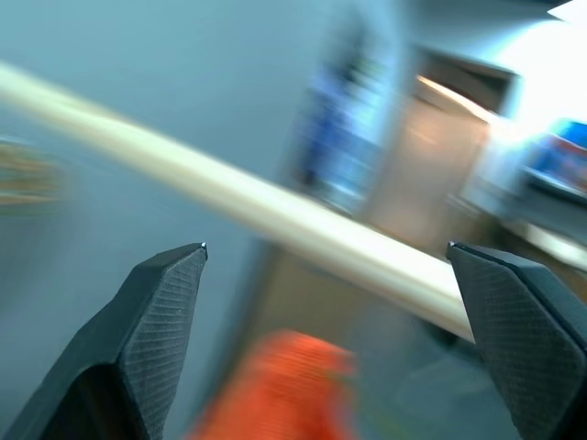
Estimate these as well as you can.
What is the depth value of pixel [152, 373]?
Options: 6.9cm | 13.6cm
6.9cm
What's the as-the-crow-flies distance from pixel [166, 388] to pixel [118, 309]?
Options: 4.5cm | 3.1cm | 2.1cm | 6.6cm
2.1cm
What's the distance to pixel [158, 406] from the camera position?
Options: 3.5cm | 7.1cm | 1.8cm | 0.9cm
7.1cm
